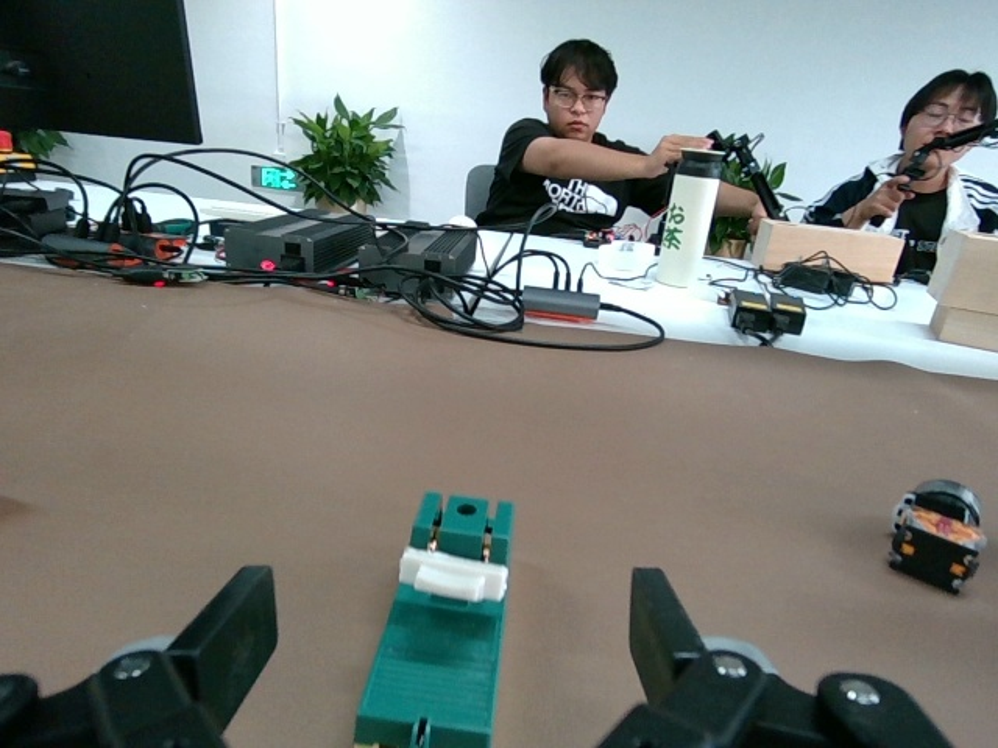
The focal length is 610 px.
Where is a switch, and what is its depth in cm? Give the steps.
Position in the image: (440, 644)
Edges: (389, 618), (502, 631)
Size in the image = √((502 - 389)² + (631 - 618)²) = 114 px
Physical size ≈ 4.2 cm
Distance = focal length · physical size / size in the image = 610 · 4.2 / 114 = 22.5 cm
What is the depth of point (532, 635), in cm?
26.2
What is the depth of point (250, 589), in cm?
13.7
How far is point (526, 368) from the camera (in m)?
0.555
